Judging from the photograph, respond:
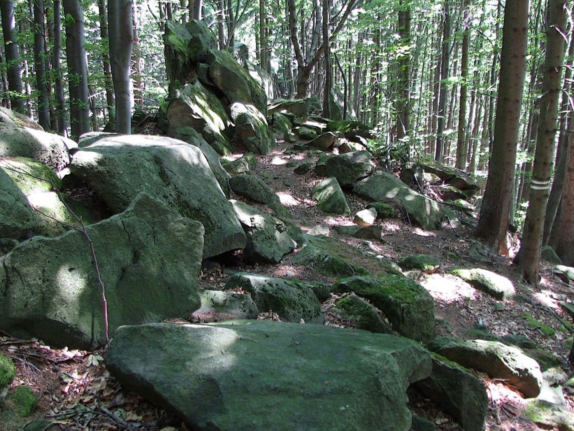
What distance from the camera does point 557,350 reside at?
20.8ft

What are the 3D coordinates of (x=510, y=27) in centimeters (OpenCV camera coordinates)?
(435, -366, 851)

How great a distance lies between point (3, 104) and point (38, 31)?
6.54 meters

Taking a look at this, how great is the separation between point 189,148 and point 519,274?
272 inches

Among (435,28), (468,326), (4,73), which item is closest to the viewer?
(468,326)

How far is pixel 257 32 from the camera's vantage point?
35.3m

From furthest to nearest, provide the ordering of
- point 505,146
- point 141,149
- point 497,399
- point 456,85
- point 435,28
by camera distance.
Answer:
point 435,28, point 456,85, point 505,146, point 141,149, point 497,399

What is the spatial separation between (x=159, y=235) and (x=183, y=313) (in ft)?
2.36

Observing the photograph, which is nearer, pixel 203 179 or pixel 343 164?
pixel 203 179

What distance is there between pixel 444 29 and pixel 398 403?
67.1 ft

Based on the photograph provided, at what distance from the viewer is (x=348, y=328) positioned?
12.8 feet

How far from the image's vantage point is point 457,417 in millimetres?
3665

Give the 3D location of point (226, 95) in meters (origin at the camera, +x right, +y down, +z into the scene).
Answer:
(-1.80, -3.58, 13.21)

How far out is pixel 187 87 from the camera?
11.5 metres

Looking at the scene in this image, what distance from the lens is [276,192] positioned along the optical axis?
1042cm

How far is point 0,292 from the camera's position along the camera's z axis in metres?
2.85

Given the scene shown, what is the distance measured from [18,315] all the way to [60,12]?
1291 centimetres

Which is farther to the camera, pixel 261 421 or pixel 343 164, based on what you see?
pixel 343 164

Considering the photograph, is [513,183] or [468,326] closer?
[468,326]

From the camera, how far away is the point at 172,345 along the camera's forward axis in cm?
281

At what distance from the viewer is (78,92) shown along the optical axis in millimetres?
10853

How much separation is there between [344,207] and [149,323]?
24.4 feet

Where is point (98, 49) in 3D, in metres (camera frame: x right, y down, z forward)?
(-5.30, -4.68, 12.48)
